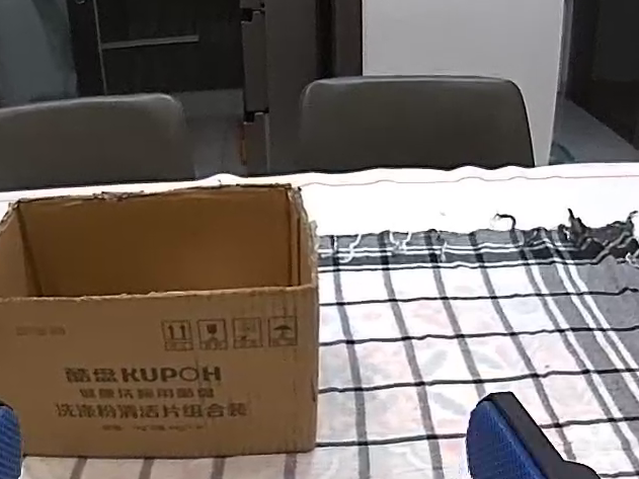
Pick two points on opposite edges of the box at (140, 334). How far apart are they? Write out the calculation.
Actual size ≈ 20.9 cm
Edge pixels: (133, 191), (146, 458)
Size in pixels = √((146 - 133)² + (458 - 191)²) = 267 px
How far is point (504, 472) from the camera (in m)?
0.10
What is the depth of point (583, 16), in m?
3.21
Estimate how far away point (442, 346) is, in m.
0.53
